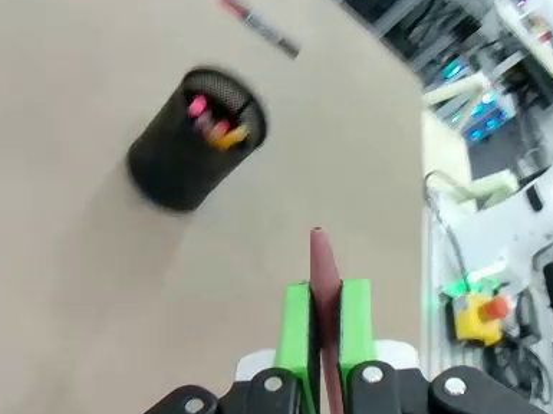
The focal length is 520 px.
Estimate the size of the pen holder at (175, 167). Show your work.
True size ≈ 12.2 cm
Edges: (142, 190), (245, 88)
Apparent size = √((245 − 142)² + (190 − 88)²) = 145 px
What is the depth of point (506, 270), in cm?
90.6
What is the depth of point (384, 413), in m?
0.096
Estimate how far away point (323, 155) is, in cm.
63.1
